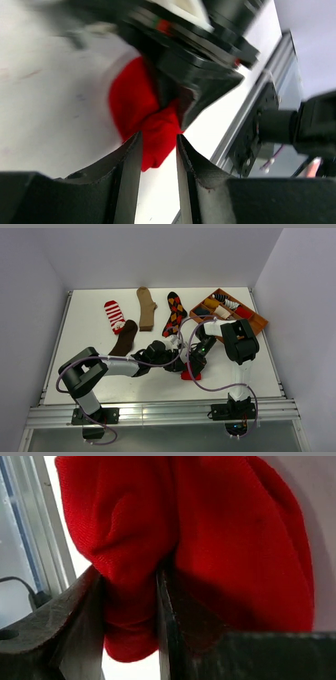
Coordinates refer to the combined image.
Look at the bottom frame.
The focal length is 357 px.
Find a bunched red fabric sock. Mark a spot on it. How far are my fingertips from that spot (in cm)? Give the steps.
Where the fingertips would meet: pixel (131, 568), depth ≈ 14.9 cm
Bunched red fabric sock: pixel (228, 543), depth ≈ 10.5 cm
Ahead = object depth - fingertip depth = 10.5 - 14.9 = -4.4 cm
Right of the fingertips ≈ 3.0 cm
Down from the fingertips ≈ -1.3 cm
Distance = sqrt(ahead^2 + right^2 + down^2) = sqrt((-4.4)^2 + 3.0^2 + (-1.3)^2) = 5.5 cm
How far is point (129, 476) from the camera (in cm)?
11.5
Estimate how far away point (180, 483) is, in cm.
11.8
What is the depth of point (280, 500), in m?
0.10
